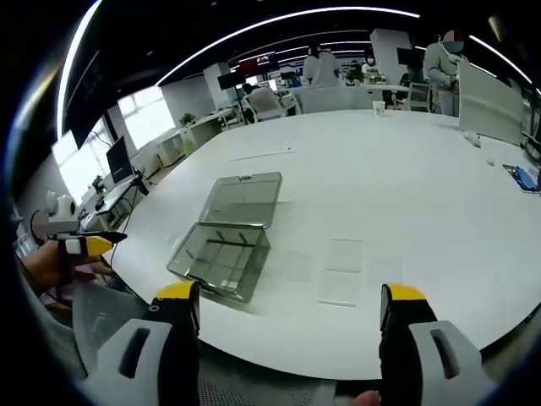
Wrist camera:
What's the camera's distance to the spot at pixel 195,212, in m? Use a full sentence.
Relative to the camera, the spot at pixel 195,212 sits at a depth of 0.456 meters.

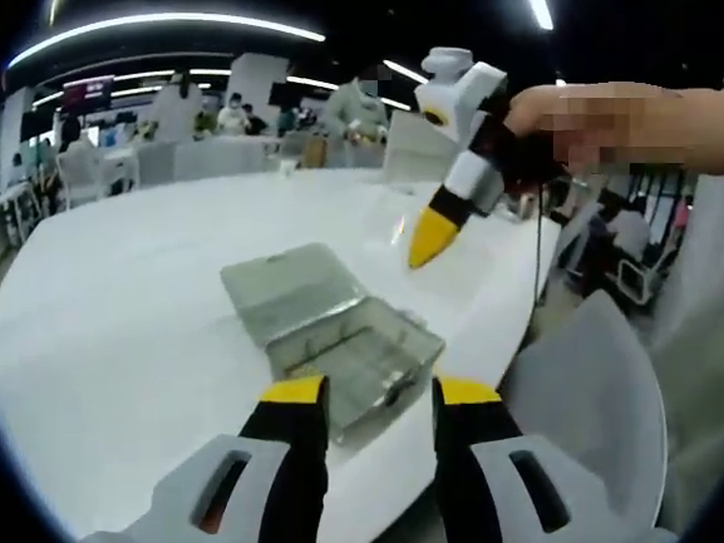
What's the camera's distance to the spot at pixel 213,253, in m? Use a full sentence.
Relative to the camera, the spot at pixel 213,253 sits at a depth of 0.462 meters.

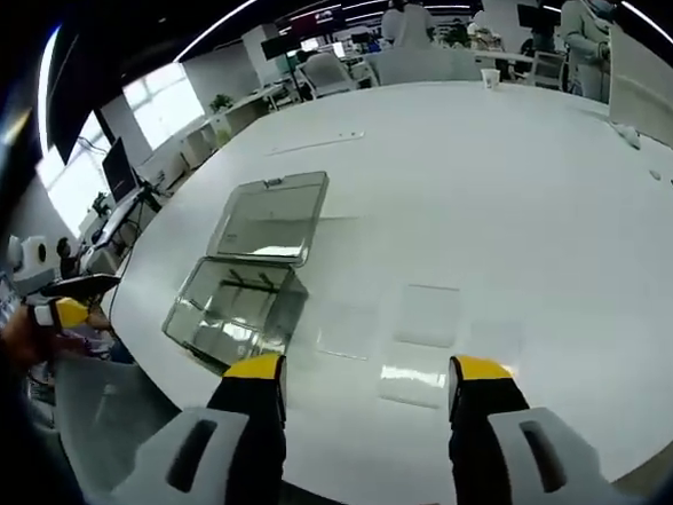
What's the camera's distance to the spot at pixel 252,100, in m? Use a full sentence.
Relative to the camera, the spot at pixel 252,100 sits at a depth of 3.066 meters.

